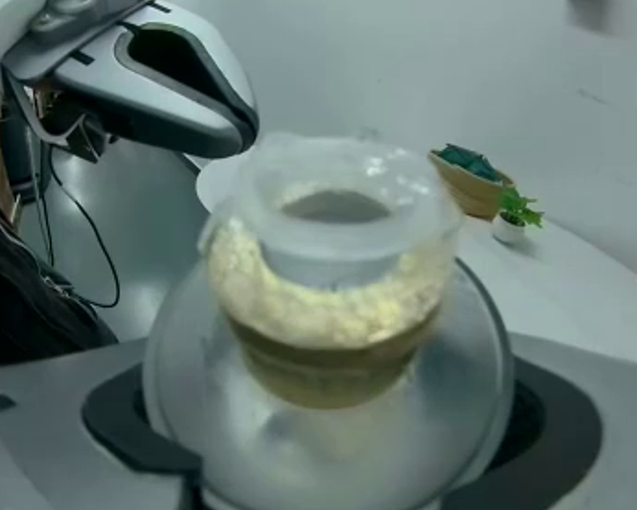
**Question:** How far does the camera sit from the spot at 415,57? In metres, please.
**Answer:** Along the camera's viewing axis, the spot at 415,57 is 0.671 m out.

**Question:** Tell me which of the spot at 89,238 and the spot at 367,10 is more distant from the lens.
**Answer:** Out of the spot at 89,238 and the spot at 367,10, the one further from the camera is the spot at 89,238.

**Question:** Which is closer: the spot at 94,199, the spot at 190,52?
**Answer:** Of the spot at 94,199 and the spot at 190,52, the one in front from the camera's view is the spot at 190,52.

